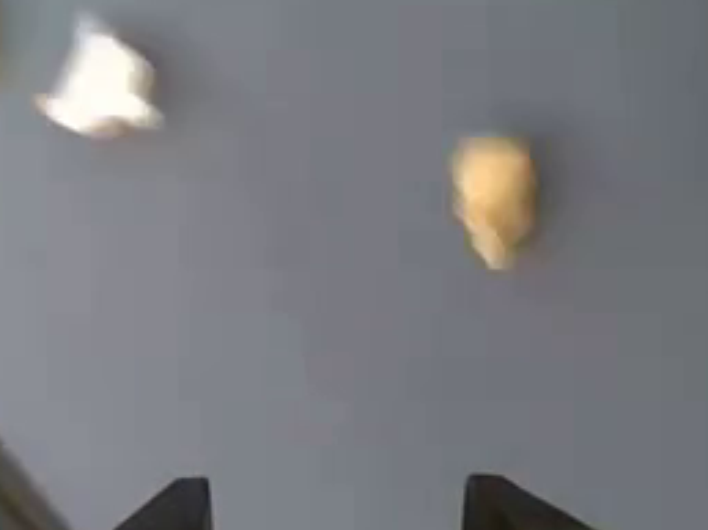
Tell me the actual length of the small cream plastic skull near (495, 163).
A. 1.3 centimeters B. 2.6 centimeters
B
